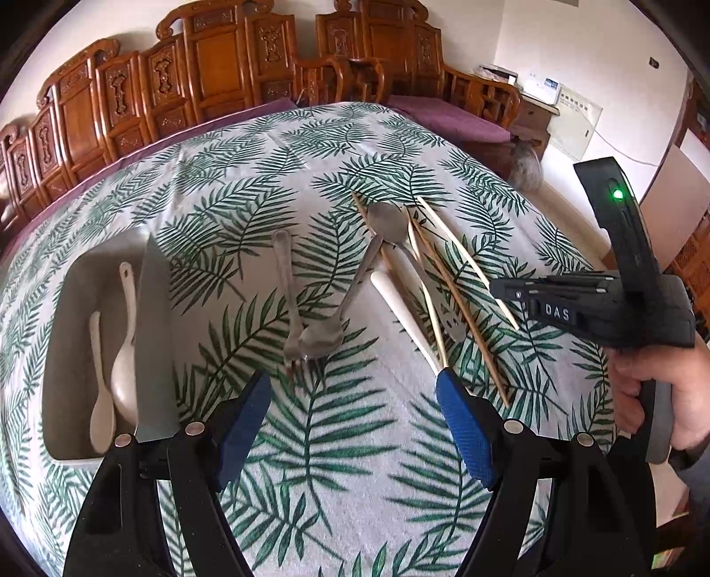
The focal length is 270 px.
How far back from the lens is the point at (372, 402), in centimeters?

Estimated at 17.5cm.

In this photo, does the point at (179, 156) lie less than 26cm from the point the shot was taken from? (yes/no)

No

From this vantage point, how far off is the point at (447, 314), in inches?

Maybe 8.3in.

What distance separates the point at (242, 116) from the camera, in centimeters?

Approximately 81.2cm.

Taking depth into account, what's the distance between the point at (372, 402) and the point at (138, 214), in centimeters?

I get 39.7cm.

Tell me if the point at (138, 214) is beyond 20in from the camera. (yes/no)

No

